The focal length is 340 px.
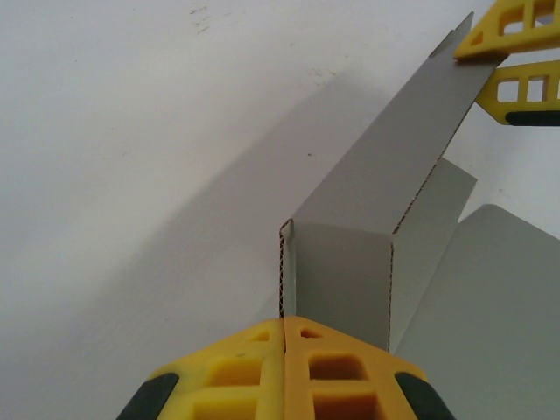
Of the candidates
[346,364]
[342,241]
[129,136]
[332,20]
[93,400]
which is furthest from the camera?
[332,20]

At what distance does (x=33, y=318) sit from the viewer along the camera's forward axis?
0.559ft

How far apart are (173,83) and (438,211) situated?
0.754 ft

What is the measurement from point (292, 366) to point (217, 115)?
0.229 metres

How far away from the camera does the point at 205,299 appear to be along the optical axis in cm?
19.1

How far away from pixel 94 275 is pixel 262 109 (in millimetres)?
172

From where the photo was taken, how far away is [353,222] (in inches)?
4.13

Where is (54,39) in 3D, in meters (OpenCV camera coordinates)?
(-0.180, -0.138, 0.275)

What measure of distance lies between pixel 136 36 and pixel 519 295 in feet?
1.182

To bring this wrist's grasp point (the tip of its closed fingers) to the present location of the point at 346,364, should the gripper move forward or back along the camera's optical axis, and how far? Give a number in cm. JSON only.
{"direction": "back", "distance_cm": 2.2}

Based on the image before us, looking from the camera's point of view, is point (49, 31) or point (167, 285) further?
point (49, 31)

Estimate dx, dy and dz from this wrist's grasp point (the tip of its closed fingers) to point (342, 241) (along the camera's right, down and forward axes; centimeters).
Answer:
(1.8, -2.5, 1.2)

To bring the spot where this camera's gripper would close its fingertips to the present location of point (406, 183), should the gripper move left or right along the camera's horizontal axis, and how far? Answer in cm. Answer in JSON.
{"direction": "right", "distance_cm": 4.1}

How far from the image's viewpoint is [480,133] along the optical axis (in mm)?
315

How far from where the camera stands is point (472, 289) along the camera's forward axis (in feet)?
0.738

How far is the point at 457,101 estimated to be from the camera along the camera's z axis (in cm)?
14.6

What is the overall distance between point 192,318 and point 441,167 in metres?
0.225

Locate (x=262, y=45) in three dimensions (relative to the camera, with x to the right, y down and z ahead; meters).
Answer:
(-0.013, -0.156, 0.323)

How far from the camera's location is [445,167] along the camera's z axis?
282 mm

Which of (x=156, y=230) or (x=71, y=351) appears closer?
(x=71, y=351)

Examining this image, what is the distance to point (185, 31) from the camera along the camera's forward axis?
0.312m

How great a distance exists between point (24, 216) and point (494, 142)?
0.371 m

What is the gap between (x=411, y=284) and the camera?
221 mm

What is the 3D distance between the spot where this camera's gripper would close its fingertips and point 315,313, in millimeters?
22

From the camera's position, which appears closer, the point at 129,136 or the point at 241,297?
the point at 241,297

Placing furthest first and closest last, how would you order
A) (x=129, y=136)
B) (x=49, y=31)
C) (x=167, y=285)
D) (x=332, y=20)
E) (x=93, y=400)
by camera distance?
(x=332, y=20) → (x=49, y=31) → (x=129, y=136) → (x=167, y=285) → (x=93, y=400)

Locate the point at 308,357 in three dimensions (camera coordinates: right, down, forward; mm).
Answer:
(6, 30, 70)
